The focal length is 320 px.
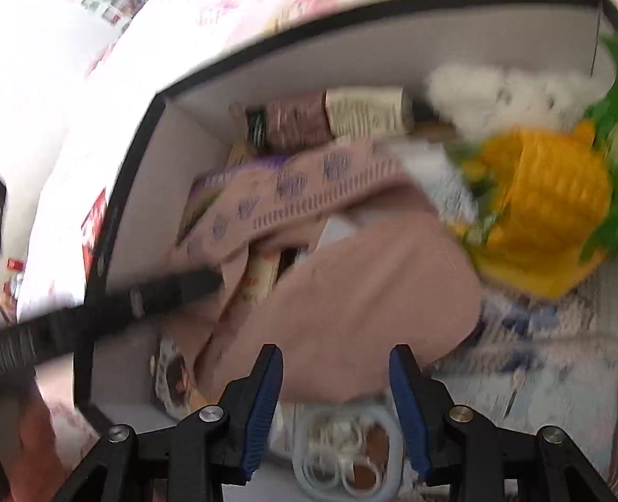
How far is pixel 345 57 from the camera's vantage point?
15.5cm

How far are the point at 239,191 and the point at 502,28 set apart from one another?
175 millimetres

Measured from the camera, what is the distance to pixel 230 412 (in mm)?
80

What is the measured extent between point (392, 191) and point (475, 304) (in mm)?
64

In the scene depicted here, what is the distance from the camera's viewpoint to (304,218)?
162 millimetres

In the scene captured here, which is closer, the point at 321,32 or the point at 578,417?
the point at 578,417

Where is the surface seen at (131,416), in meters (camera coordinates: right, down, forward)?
(-0.126, 0.111, 0.178)

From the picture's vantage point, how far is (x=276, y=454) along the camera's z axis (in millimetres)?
146

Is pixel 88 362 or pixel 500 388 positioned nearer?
pixel 500 388

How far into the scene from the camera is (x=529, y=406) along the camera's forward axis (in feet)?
0.294

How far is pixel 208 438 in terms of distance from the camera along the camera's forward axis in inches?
2.66

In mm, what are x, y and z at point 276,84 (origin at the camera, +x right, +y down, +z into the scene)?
(-22, -106, 184)

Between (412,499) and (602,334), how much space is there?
4.11 inches

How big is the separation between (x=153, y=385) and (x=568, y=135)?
11.56 inches

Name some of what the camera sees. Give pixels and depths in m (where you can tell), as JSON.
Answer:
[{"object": "red card", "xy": [96, 225]}, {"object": "beige patterned cloth", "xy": [366, 288], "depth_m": 0.130}]

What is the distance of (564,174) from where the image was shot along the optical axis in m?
0.075

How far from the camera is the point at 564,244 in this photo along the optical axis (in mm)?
77

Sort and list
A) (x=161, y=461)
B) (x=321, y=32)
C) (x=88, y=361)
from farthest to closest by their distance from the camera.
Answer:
(x=88, y=361) > (x=321, y=32) > (x=161, y=461)
